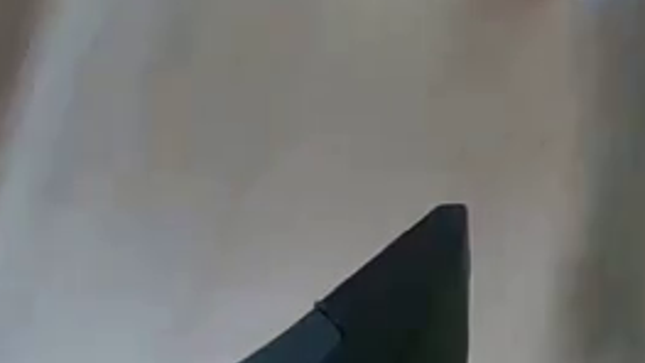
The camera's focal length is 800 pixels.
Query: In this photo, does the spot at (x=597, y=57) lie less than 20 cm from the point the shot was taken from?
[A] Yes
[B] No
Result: A
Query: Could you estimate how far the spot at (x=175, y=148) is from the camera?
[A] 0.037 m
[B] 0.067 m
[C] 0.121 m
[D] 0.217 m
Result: C
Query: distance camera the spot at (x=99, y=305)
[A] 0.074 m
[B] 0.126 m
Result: B
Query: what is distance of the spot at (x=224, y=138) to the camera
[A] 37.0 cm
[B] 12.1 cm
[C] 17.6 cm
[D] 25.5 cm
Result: B
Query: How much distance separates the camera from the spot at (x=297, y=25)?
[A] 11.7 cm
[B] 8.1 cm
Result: A
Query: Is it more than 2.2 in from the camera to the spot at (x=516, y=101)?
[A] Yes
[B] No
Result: A
